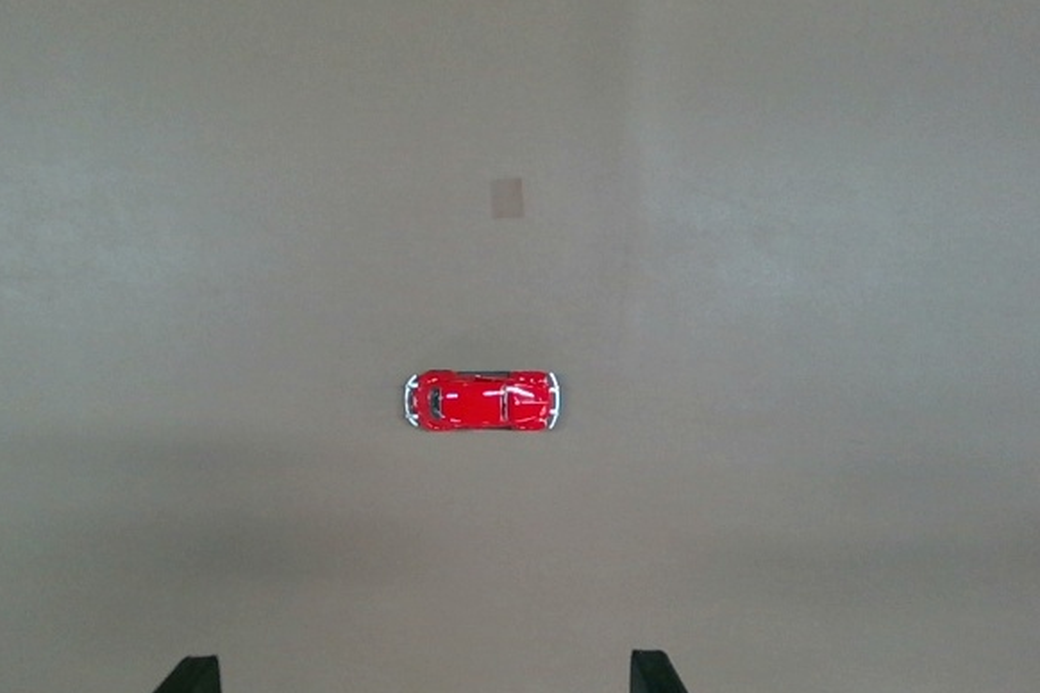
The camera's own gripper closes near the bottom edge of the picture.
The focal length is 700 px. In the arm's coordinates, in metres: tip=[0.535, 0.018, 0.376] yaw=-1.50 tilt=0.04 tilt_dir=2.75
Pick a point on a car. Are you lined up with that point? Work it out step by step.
Car: pixel (445, 400)
Where the gripper would land: (468, 430)
Error right in the picture ≈ -0.015 m
Error up in the picture ≈ 0.022 m
Picture right, in the arm's axes = (cos(yaw), sin(yaw)) = (cos(-1.50), sin(-1.50)) = (0.071, -0.997)
Picture up, in the arm's axes = (-sin(yaw), cos(yaw)) = (0.997, 0.071)
Move = error right * picture right + error up * picture up = -0.015 * (0.071, -0.997) + 0.022 * (0.997, 0.071) = (0.021, 0.017) m
Goal = tip + move = (0.535, 0.018) + (0.021, 0.017) = (0.556, 0.035) m
Distance to move = sqrt(0.021^2 + 0.017^2) = 0.027 m
Lined up (within 0.02 m)? 0.027 >= 0.02, so no
